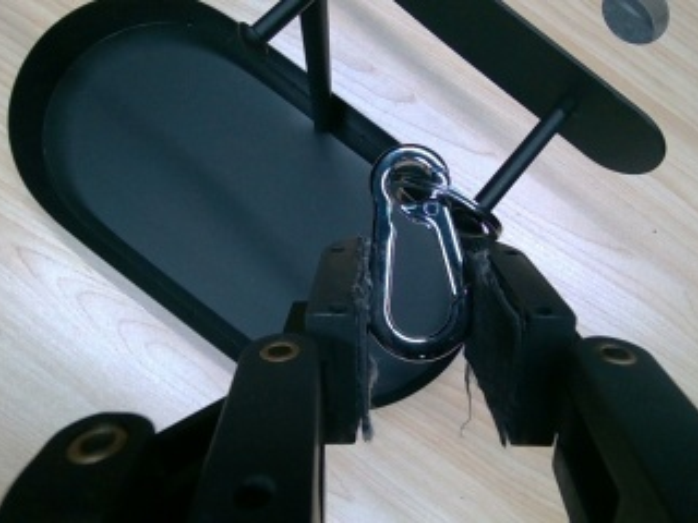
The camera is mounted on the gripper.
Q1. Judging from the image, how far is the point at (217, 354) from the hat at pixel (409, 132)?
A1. I don't see the hat anywhere in the frame.

Q2. Where in the image do you see the silver carabiner, and how far from the camera (in cm)?
A2. (417, 312), 29.4 cm

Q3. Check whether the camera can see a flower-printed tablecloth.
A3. Nope.

